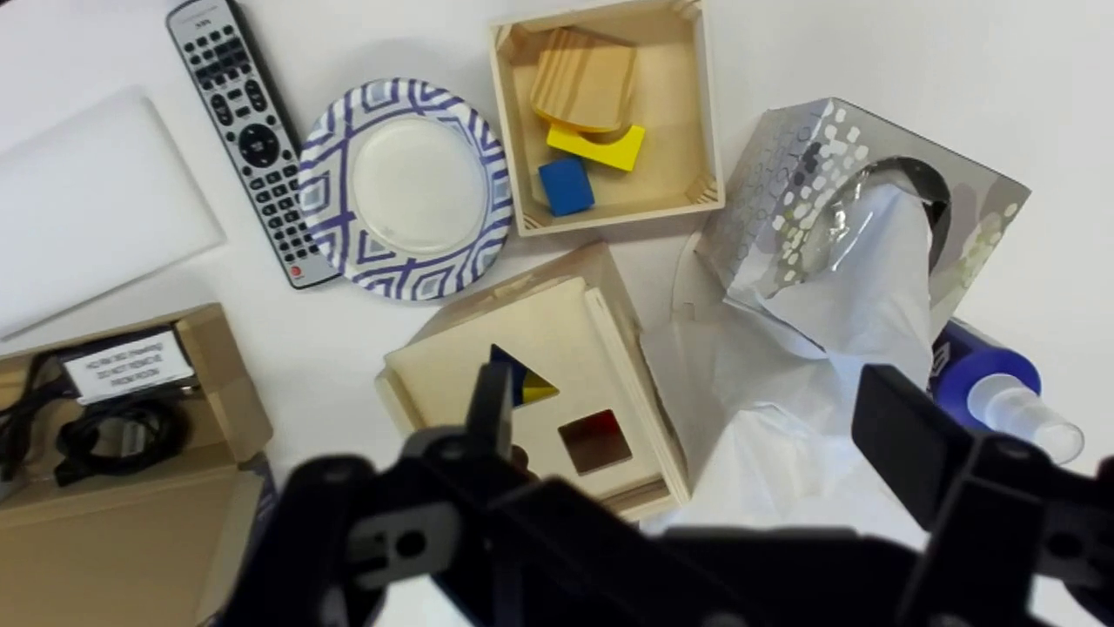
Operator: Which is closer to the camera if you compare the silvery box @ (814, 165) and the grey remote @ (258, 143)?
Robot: the silvery box
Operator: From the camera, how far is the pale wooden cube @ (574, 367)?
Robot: about 0.355 metres
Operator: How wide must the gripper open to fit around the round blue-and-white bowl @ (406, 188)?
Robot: about 0.145 metres
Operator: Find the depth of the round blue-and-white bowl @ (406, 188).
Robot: about 0.464 metres
